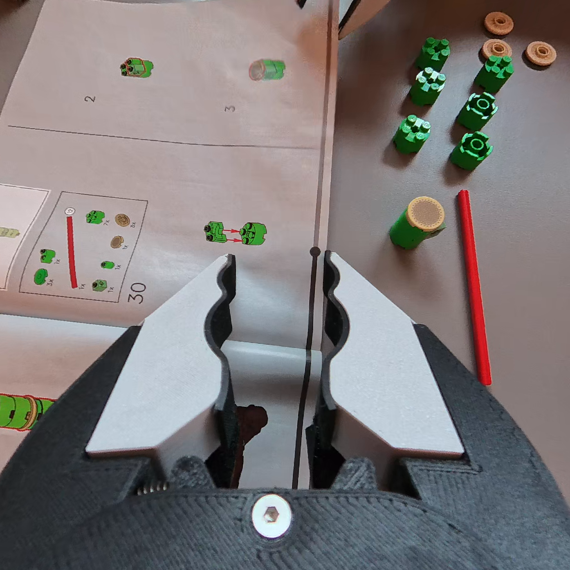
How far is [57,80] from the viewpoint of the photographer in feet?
0.59

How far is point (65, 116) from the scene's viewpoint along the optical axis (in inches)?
6.86

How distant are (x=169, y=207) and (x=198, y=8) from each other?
13.7 cm

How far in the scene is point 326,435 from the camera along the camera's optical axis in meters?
0.08

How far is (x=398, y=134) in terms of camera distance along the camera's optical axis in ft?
0.57

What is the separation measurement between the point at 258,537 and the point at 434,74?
0.22 metres

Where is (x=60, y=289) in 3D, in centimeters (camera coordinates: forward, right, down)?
(14.5, -10.0, 0.2)

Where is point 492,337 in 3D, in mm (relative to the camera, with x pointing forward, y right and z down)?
(151, 95, 24)

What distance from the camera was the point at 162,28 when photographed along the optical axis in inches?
7.71

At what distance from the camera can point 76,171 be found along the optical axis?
0.17m

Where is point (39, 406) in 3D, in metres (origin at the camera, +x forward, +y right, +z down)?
(0.129, -0.097, 0.048)

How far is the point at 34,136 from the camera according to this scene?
170 mm

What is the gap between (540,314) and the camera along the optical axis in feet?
0.51

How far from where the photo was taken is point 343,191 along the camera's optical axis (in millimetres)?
170

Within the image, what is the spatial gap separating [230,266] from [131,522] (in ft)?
0.28
